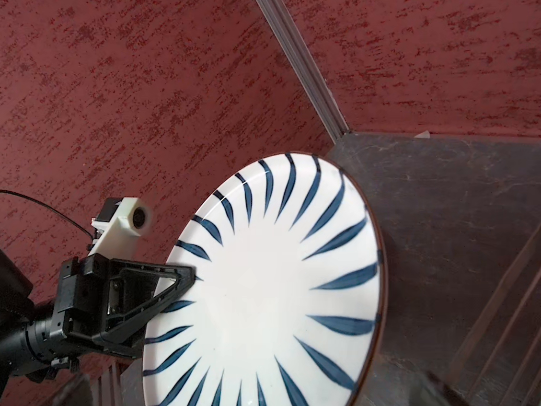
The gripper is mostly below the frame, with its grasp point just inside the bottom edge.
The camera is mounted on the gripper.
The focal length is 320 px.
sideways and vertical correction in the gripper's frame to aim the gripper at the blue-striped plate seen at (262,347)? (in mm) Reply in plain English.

Shift 12 mm right and 74 mm down.

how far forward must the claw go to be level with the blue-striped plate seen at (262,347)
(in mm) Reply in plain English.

81 mm forward.

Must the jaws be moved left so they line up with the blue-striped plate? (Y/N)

N

